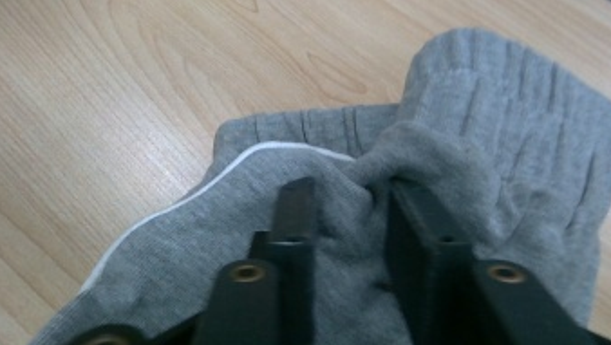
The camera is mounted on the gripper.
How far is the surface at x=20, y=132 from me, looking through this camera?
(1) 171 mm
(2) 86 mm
1
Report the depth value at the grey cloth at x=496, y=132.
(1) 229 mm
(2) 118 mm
2
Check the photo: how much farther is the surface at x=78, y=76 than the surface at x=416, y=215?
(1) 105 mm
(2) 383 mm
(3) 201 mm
1
